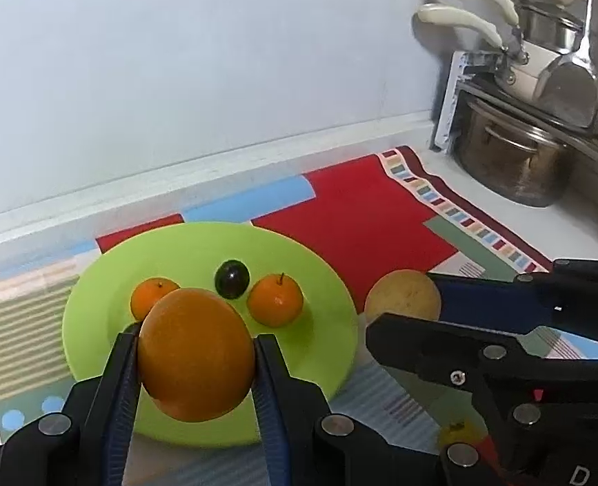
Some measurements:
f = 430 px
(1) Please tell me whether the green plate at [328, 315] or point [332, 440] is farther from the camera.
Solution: green plate at [328, 315]
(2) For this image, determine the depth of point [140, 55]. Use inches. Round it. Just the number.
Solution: 12
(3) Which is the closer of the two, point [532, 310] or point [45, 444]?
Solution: point [45, 444]
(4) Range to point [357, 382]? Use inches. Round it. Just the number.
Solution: 12
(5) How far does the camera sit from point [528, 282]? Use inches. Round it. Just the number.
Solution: 6
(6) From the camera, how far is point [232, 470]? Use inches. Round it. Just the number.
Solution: 9
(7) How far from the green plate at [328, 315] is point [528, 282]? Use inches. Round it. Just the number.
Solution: 8
